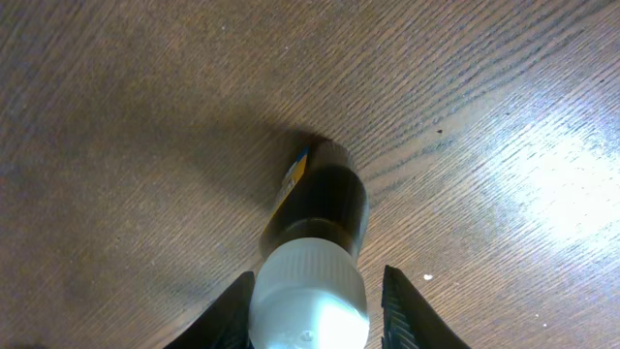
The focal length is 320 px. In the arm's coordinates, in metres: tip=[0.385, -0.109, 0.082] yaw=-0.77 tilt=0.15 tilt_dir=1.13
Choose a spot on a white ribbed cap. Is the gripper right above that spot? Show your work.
White ribbed cap: at (308, 314)
Spot straight below the gripper: (315, 189)
Gap right in the picture ≈ 0.002 m
Gap up in the picture ≈ 0.010 m (measured parallel to the ground, though from here the point appears below the landing spot)
Picture right, in the arm's axes = (cos(yaw), sin(yaw)) = (cos(-0.77), sin(-0.77)) = (0.718, -0.696)
Picture up, in the arm's axes = (-sin(yaw), cos(yaw)) = (0.696, 0.718)
Move = gap right × picture right + gap up × picture up = 0.002 × (0.718, -0.696) + 0.010 × (0.696, 0.718) = (0.008, 0.006) m
New position = tip + move = (0.385, -0.109) + (0.008, 0.006) = (0.393, -0.103) m
Distance to move = √(0.008² + 0.006²) = 0.010 m
Lined up (within 0.02 m)? 0.010 < 0.02, so yes
